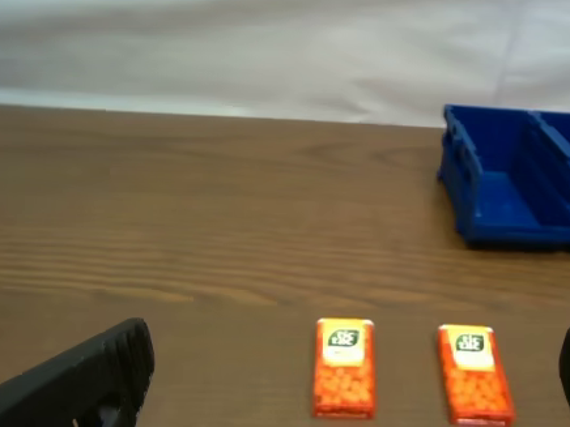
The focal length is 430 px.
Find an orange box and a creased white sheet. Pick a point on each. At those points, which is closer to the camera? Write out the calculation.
Orange box: at (480, 401), depth ~ 25.1 cm
Creased white sheet: at (366, 39), depth ~ 53.3 cm
Comparison: 25.1 < 53.3
Answer: orange box
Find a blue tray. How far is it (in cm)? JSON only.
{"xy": [518, 173], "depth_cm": 46.3}
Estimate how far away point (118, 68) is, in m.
0.56
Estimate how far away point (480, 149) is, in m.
0.48
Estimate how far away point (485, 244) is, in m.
0.39
